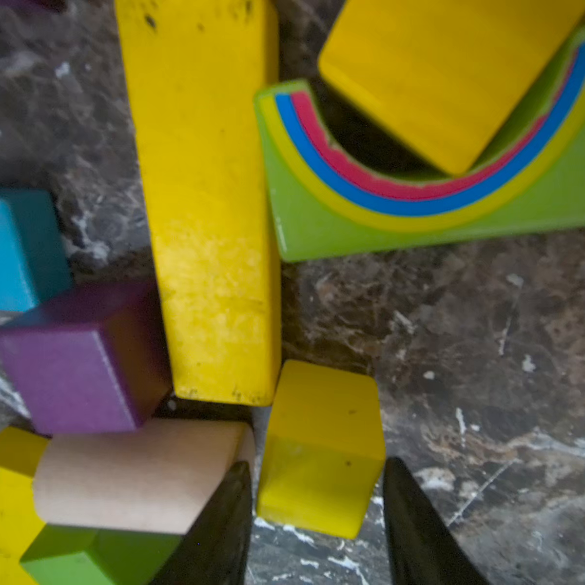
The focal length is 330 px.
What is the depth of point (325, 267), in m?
0.09
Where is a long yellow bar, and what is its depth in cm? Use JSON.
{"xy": [210, 202], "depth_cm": 7.4}
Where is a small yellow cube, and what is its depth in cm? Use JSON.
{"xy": [321, 405], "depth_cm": 9.1}
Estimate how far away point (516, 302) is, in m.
0.09
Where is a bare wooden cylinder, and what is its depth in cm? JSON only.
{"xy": [138, 476], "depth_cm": 9.5}
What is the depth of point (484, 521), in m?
0.13
